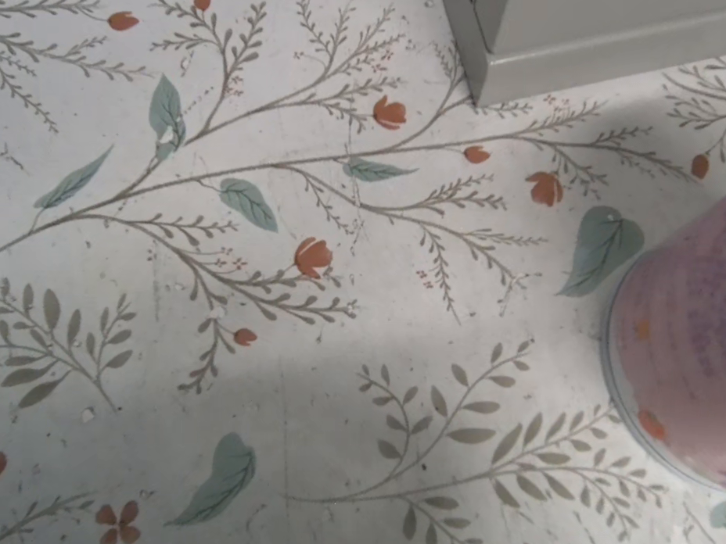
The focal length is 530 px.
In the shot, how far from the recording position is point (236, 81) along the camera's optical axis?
18.3cm

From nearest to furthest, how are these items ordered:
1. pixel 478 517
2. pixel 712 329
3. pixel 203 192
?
pixel 712 329
pixel 478 517
pixel 203 192

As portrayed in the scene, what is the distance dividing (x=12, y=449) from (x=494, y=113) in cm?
17.4

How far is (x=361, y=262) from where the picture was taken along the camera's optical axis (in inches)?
6.42

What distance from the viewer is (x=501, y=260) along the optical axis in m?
0.163

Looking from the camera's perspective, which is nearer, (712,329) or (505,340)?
(712,329)

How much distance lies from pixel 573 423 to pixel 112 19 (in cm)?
19.5

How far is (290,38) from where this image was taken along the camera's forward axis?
0.188 m

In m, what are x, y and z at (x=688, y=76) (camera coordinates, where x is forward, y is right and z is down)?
(0.184, 0.112, -0.062)

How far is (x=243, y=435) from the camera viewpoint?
0.147 m

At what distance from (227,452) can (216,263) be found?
0.053m

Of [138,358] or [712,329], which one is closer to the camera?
[712,329]

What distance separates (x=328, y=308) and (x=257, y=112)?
67mm

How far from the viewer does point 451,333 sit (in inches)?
6.15

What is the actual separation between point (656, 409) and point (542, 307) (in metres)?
0.041

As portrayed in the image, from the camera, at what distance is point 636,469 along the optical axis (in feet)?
0.472

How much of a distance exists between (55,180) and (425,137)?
11.9 cm

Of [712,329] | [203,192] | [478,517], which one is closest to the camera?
[712,329]

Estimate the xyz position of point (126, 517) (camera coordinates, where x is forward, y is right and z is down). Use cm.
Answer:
(14.1, -6.4, 6.3)

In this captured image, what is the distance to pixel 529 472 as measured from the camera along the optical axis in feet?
0.472

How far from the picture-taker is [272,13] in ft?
0.628

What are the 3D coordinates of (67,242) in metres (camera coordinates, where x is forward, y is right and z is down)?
(0.165, -0.090, -0.008)
